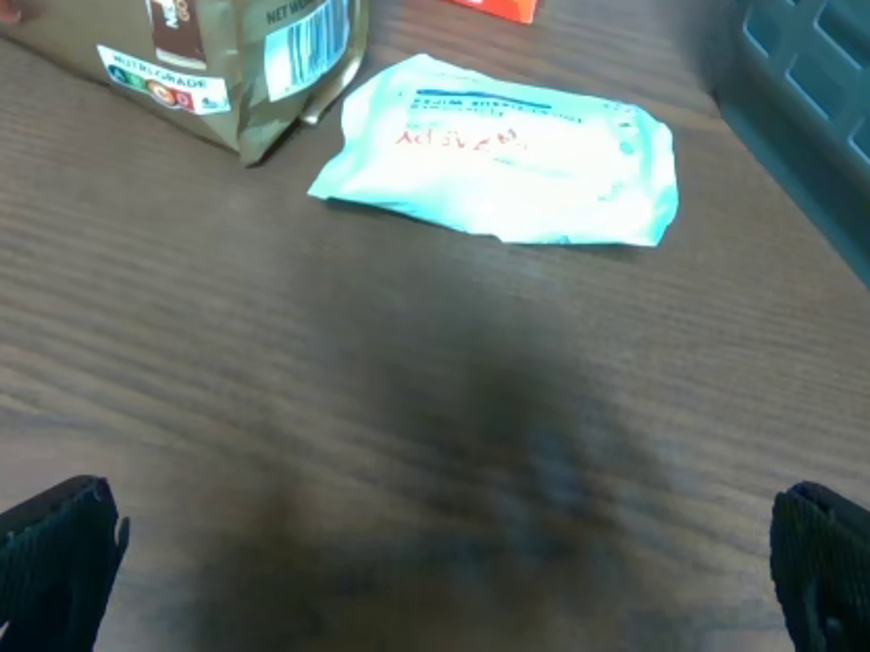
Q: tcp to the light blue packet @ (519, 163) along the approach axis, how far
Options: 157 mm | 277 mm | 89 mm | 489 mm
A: 157 mm
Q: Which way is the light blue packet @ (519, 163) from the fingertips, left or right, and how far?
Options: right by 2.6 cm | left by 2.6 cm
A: right by 2.6 cm
